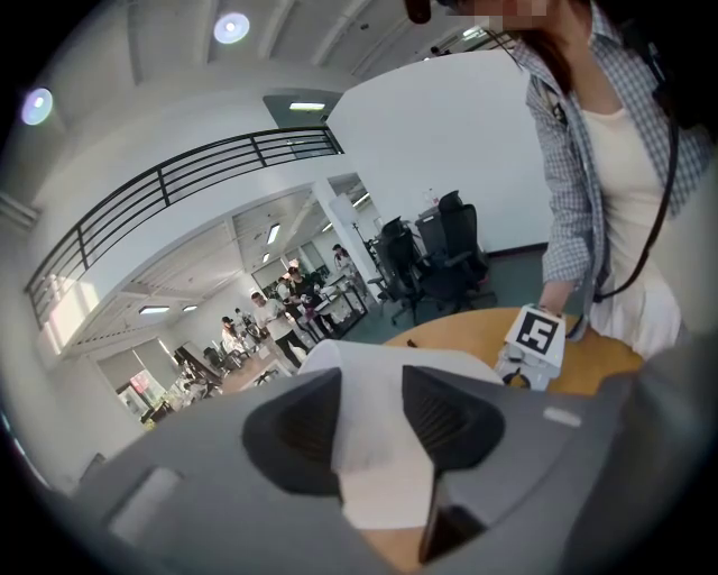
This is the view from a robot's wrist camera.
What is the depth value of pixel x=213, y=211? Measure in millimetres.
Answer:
1528 mm
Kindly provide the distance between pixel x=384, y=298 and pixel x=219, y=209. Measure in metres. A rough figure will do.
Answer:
2.29 m
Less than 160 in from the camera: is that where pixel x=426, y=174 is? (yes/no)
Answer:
yes
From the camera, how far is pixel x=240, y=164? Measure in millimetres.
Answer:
1778 mm
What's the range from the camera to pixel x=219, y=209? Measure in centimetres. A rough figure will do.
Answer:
157 cm
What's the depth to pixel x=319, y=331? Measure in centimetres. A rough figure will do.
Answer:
263 cm
